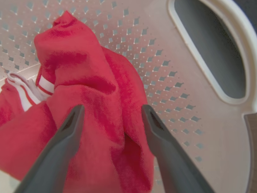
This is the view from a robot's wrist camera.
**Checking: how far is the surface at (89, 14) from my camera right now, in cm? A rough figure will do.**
15cm.

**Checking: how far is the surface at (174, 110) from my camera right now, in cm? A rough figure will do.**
16cm.

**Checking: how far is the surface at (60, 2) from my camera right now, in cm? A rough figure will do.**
14cm.

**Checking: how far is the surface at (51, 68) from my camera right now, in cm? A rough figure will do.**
15cm.

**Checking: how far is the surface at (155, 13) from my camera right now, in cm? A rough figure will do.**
12cm.

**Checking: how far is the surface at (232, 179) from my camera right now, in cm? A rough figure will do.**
11cm.

